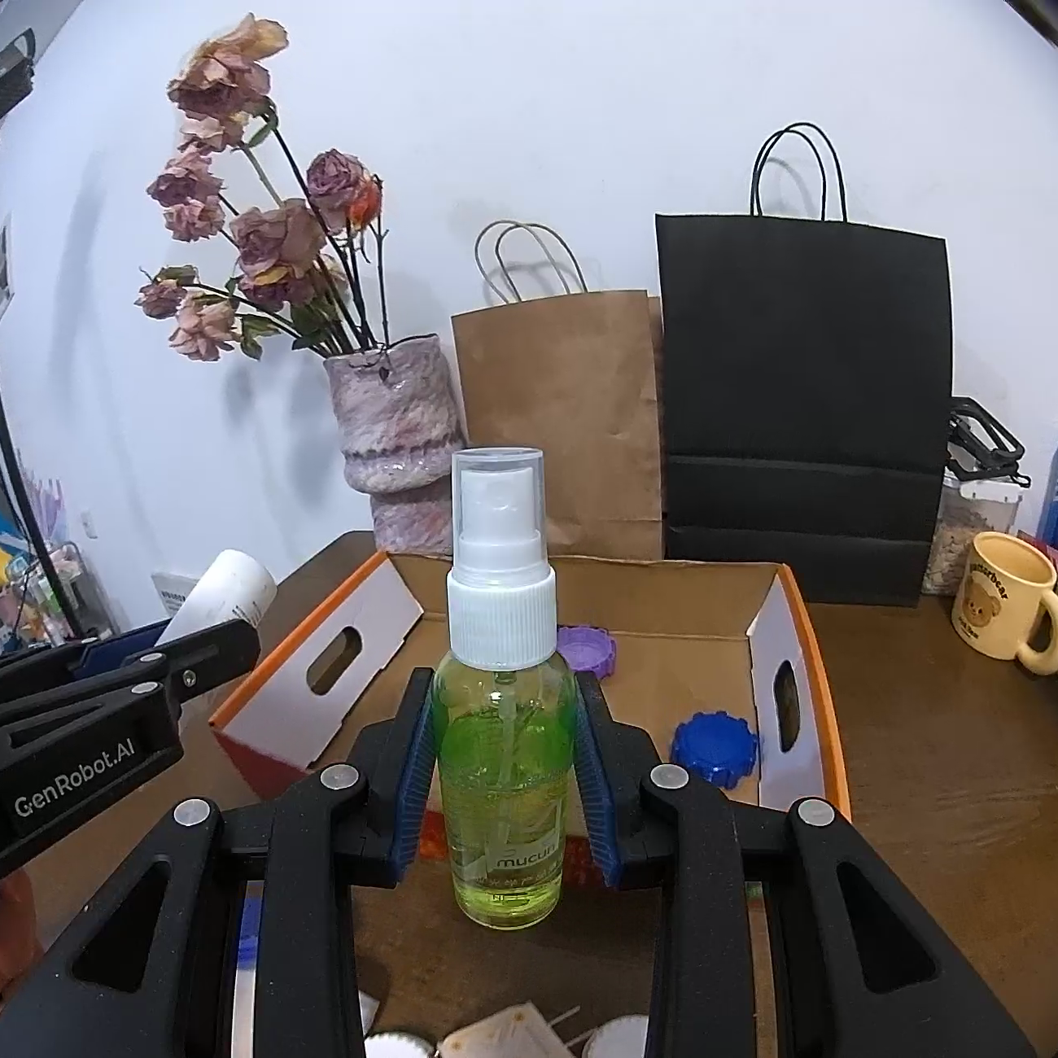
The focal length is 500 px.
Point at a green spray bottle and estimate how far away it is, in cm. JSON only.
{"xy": [504, 692], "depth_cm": 9.6}
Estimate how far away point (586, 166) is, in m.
0.381
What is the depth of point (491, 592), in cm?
9.2
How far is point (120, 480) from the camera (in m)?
0.924
